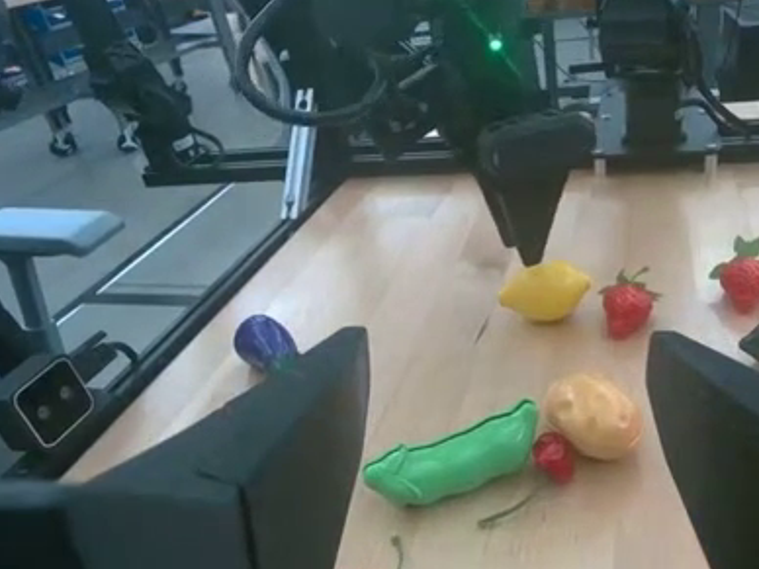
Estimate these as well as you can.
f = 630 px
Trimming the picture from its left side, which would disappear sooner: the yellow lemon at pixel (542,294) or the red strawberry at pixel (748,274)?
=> the yellow lemon
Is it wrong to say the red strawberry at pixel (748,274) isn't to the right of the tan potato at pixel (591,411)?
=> yes
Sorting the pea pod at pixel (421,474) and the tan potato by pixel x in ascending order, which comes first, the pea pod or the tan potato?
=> the pea pod
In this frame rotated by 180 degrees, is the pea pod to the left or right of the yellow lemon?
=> right
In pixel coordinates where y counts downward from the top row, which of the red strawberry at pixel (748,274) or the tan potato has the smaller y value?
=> the red strawberry
